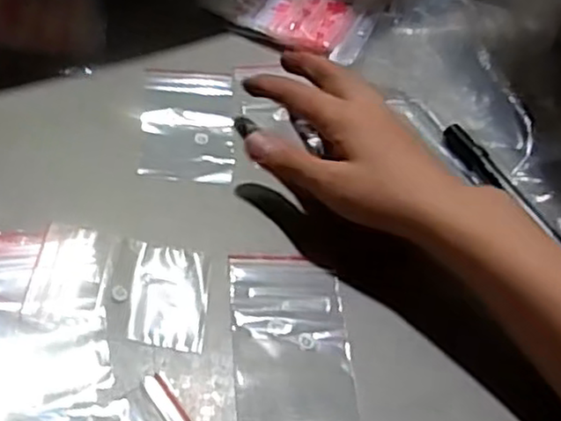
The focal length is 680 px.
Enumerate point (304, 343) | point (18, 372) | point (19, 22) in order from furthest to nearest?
point (19, 22) > point (304, 343) > point (18, 372)

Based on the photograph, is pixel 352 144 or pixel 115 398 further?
pixel 352 144

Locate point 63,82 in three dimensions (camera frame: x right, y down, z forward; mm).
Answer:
(-165, -98, 499)

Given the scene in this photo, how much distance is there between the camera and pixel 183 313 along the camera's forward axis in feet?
1.332

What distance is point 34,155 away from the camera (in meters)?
0.459

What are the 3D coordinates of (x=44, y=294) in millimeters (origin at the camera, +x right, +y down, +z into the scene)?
(-142, 51, 393)

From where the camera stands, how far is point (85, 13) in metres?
0.534

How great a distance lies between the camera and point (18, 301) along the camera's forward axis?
38.7 centimetres

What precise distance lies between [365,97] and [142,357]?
21.8 cm

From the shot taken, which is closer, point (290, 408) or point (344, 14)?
point (290, 408)

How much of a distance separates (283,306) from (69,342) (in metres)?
0.131

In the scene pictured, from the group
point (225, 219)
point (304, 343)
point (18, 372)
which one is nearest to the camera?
point (18, 372)

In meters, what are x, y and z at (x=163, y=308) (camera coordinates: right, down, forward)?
(-0.071, 0.059, 0.404)

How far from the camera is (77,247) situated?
41.5 cm

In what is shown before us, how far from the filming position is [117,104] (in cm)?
49.4

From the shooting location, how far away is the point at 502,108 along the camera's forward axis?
523 millimetres

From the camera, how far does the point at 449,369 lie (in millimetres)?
421

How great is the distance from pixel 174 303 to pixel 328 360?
96 millimetres

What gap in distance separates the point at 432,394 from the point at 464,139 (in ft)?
0.629

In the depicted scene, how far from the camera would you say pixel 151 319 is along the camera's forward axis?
39.7cm

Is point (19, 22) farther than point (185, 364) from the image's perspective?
Yes

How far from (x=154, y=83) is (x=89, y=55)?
2.35 inches

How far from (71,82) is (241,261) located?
0.646 feet
